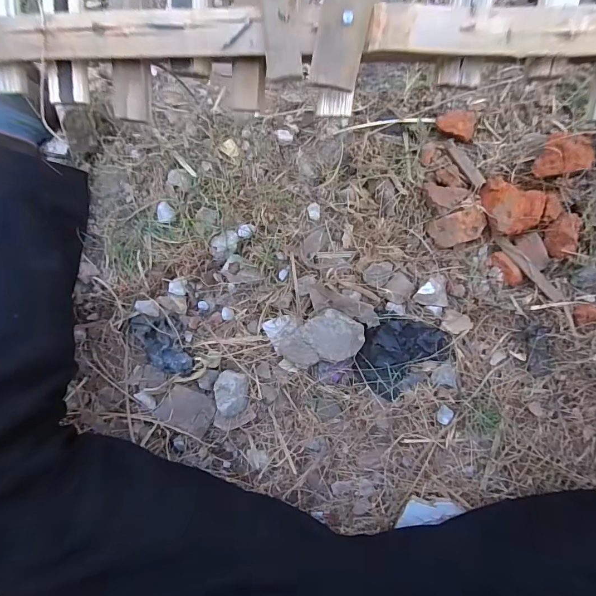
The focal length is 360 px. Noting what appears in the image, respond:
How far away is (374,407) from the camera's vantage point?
0.441 metres

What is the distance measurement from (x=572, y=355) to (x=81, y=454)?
0.525 metres

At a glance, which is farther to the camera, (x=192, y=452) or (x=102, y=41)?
(x=192, y=452)

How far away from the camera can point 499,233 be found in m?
0.408

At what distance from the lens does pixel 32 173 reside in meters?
0.429

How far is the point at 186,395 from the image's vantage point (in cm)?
47.9

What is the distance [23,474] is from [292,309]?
0.314 meters

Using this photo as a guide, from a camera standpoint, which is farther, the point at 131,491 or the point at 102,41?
the point at 131,491

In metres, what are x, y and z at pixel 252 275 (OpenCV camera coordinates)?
(-0.056, -0.027, 0.453)

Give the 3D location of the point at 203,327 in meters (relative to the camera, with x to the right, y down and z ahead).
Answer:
(-0.125, 0.040, 0.479)

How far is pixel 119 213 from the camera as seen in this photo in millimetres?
486

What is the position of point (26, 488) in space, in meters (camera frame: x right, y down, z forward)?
(-0.249, 0.175, 0.331)

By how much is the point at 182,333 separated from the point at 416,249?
315 mm

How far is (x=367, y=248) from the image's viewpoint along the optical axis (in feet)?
1.431

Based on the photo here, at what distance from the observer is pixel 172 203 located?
1.531ft

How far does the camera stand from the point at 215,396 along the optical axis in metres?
0.465

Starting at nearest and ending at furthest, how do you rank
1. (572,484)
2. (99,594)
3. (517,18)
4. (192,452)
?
(517,18)
(99,594)
(572,484)
(192,452)

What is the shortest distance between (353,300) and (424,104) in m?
0.241

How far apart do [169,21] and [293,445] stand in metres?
0.440

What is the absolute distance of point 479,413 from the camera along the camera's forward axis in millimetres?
410

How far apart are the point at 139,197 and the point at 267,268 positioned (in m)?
0.196

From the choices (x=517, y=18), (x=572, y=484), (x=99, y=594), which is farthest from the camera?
(x=572, y=484)

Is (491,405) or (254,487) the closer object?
(491,405)
